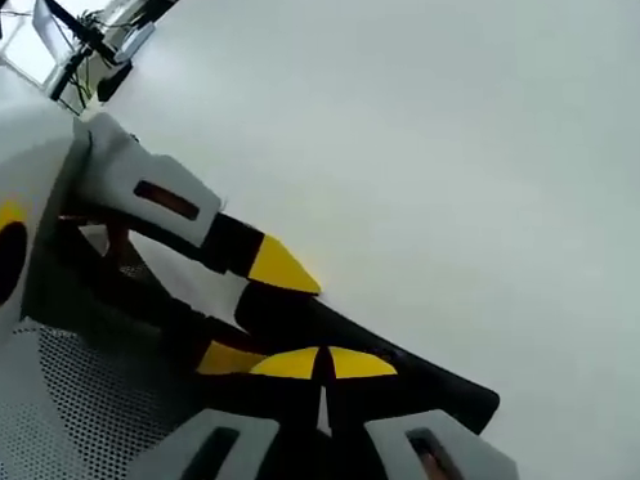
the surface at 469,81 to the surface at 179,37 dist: 450 millimeters.
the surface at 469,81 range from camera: 155 millimeters.
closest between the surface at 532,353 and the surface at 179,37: The surface at 532,353.
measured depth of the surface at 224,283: 166 millimeters.
